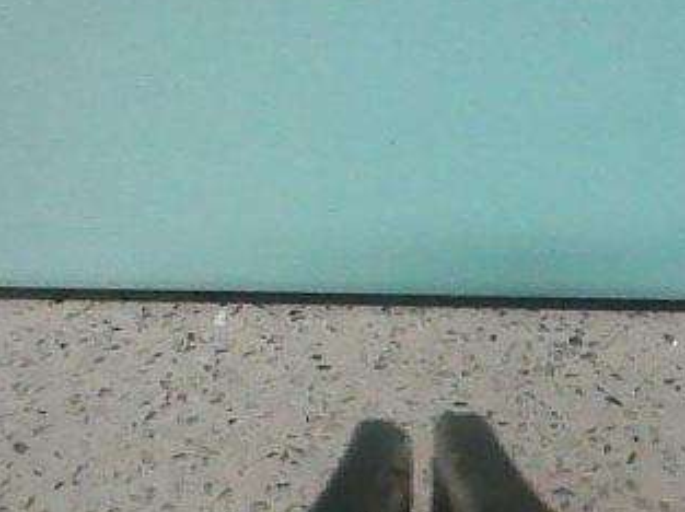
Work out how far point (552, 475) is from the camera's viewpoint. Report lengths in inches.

7

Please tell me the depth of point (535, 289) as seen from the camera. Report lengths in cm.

21

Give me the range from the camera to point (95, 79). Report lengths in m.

0.19

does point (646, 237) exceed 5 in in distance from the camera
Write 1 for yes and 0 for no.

1

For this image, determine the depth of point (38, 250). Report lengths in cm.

21

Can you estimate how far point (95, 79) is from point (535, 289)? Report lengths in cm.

9

